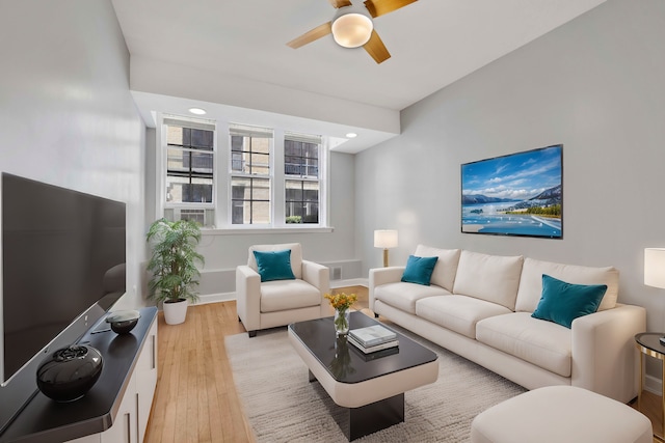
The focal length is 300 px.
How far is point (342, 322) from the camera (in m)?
2.205
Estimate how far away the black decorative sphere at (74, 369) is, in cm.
105.2
